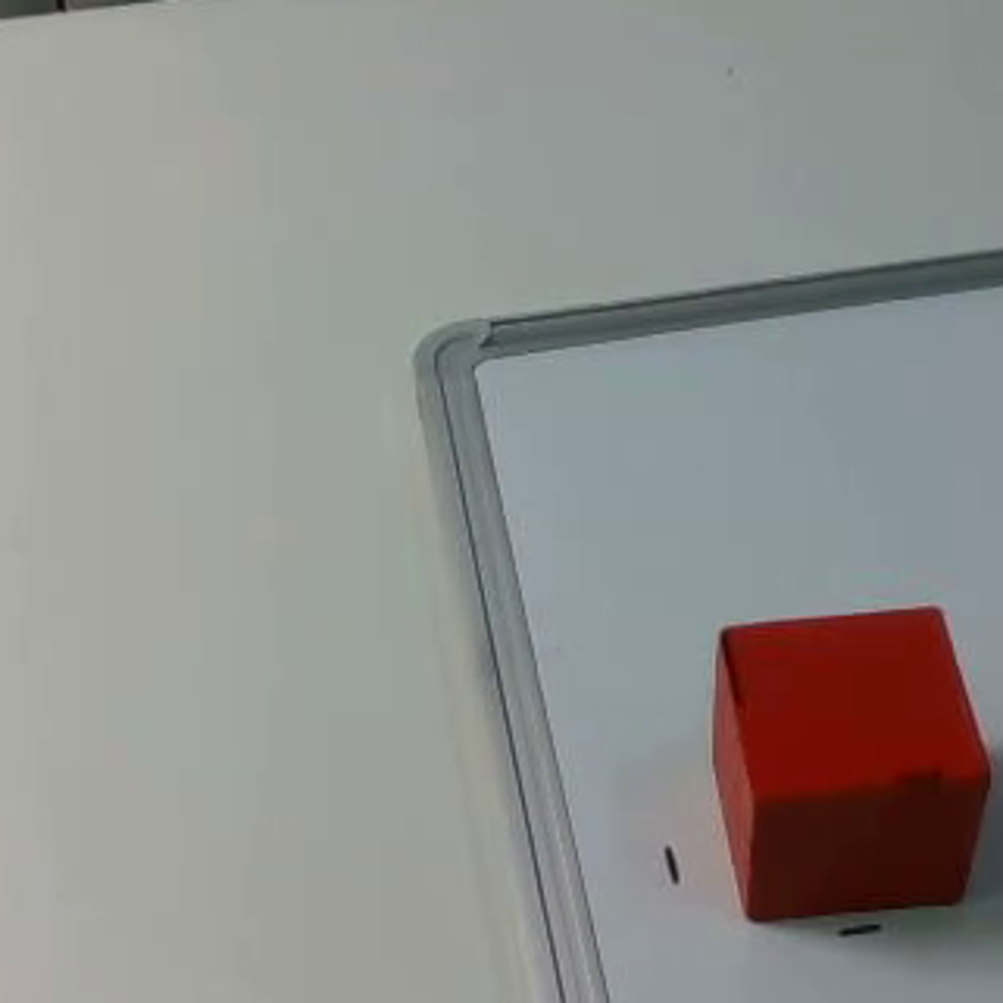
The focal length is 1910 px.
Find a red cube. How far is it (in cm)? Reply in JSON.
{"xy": [851, 760], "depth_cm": 41.1}
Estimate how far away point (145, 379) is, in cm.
60.3
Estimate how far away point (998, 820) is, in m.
0.462
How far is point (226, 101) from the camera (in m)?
0.703
